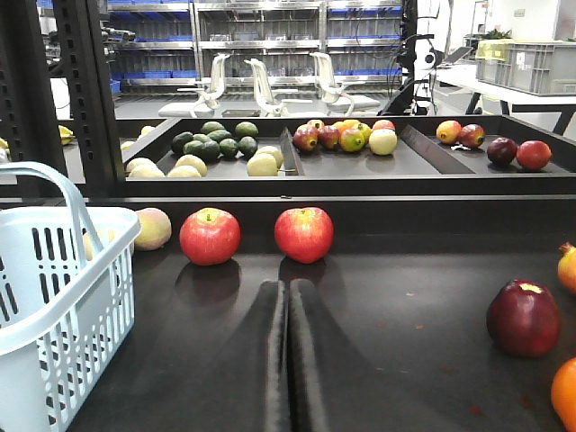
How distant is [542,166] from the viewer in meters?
1.16

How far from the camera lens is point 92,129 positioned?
81.0cm

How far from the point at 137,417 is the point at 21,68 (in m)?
0.66

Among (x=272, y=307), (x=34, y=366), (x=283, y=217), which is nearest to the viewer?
(x=272, y=307)

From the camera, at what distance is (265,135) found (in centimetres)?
160.7

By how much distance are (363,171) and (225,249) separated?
61.4 cm

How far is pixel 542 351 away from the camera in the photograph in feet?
1.62

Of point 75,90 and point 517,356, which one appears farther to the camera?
point 75,90

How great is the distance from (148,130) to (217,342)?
1123mm

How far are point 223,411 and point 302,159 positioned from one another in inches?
49.90

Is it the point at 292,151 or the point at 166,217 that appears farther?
the point at 292,151

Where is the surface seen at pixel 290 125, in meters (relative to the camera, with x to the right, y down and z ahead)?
(0.022, -0.276, 1.583)

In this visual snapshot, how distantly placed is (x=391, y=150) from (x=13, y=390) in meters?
1.17

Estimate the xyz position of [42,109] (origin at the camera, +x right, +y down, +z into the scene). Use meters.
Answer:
(-0.451, -0.176, 0.844)

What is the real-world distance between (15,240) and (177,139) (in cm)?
82.4

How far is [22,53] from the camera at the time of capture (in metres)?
0.80

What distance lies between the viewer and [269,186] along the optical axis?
3.031 ft

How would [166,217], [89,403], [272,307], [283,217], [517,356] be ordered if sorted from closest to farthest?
[272,307], [89,403], [517,356], [283,217], [166,217]

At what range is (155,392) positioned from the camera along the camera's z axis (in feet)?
1.56

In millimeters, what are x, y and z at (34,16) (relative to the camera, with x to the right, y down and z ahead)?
(-446, -335, 807)

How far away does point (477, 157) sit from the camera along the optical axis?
1.32 metres

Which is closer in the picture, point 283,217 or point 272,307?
point 272,307

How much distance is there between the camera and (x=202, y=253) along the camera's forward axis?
0.70 m
